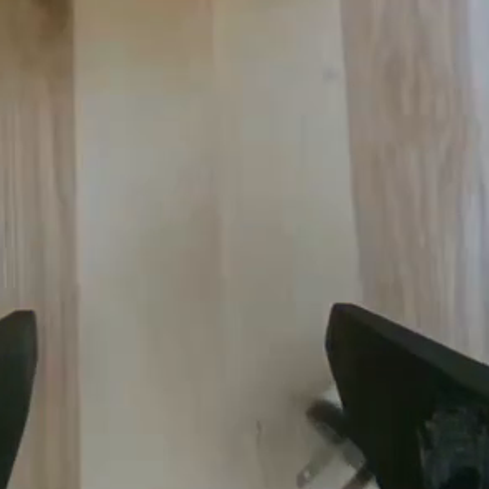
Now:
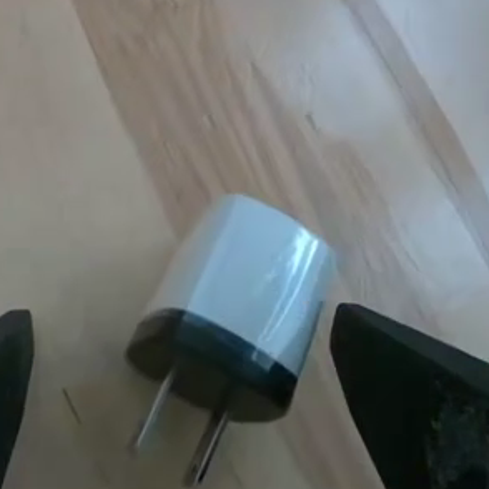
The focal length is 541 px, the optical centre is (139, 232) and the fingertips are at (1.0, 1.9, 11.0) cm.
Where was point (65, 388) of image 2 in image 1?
[259, 419]
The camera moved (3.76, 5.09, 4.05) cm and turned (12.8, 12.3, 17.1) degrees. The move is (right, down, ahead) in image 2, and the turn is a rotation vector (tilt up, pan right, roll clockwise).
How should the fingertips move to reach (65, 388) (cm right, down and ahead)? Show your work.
Same point in image 1: (259, 419)
Lens distortion: small
Corrected for the turn = (259, 419) rotated by (-12.8, -12.3, -17.1) degrees = (219, 526)
Shift in x = 219 - 65 = 154 px
Pixels from centre = 219 - 139 = 80 px
Depth = (focal length × move right - pixels from centre × move ahead) / shift = (541 × 3.76 - 80 × 4.05) / 154 = (2034.16 - 324) / 154 = 1710.16 / 154 = 11.1 cm
Right of the camera = (x - centre x) × depth / focal length = (65 - 139) × 11.1 / 541 = -1.5 cm
Down from the camera = (y - centre y) × depth / focal length = (388 - 232) × 11.1 / 541 = 3.2 cm
Offset = (right, down, depth) - fingertips = (-1.5, 3.2, 11.1) - (1.0, 1.9, 11.0) = (-2.5, 1.3, 0.1) cm
Between the fingers? maybe
